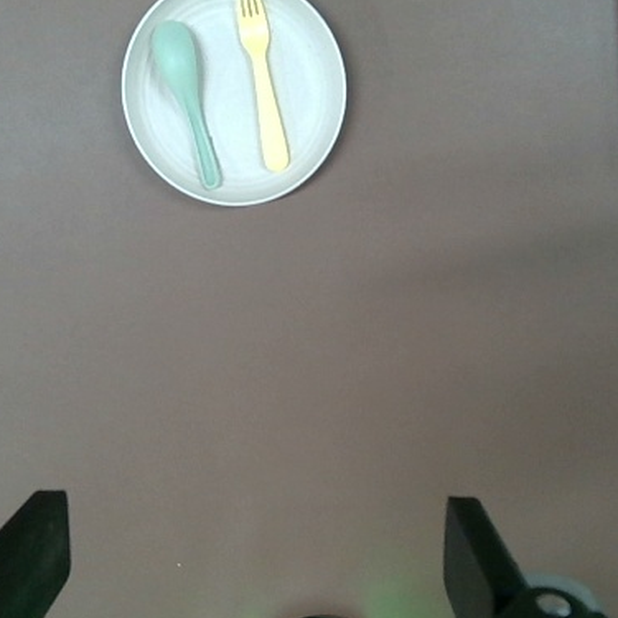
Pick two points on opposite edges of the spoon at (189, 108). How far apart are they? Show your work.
Physical span ≈ 15.0 cm
Opposite edges: (165, 20), (211, 187)
Span in the image = √((211 − 165)² + (187 − 20)²) = 173 px
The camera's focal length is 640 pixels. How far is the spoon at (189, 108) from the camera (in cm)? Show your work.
Depth = focal length × physical span ÷ span in the image = 640 × 15.0 ÷ 173 = 55.5 cm
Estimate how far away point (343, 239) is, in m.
0.614
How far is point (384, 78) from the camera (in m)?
0.581
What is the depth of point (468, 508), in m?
0.141
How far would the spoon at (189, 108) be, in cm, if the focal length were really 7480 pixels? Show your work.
Depth = focal length × physical span ÷ span in the image = 7480 × 15.0 ÷ 173 = 648.6 cm
